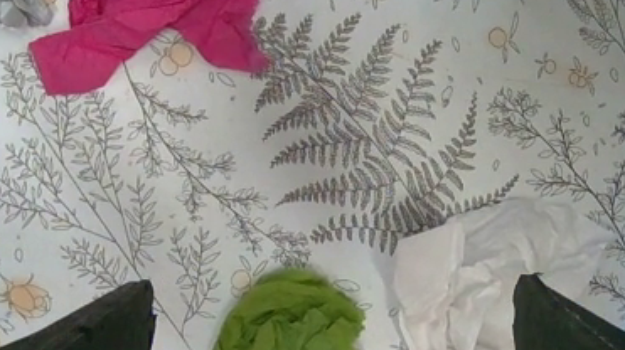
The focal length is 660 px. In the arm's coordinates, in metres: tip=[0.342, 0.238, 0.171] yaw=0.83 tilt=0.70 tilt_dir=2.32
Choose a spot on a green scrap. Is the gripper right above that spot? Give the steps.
Green scrap: pixel (288, 339)
Where the gripper would land: (313, 192)
Offset right in the picture ≈ -0.011 m
Offset up in the picture ≈ -0.066 m
Picture right, in the arm's axes = (cos(yaw), sin(yaw)) = (cos(0.83), sin(0.83)) = (0.675, 0.738)
Picture up, in the arm's axes = (-sin(yaw), cos(yaw)) = (-0.738, 0.675)
Move = offset right × picture right + offset up × picture up = -0.011 × (0.675, 0.738) + (-0.066) × (-0.738, 0.675) = (0.041, -0.053) m
Goal = tip + move = (0.342, 0.238) + (0.041, -0.053) = (0.383, 0.185) m
Length of the move = √(0.041² + (-0.053)²) = 0.067 m
Lined up (within 0.02 m)? 0.067 ≥ 0.02, so no
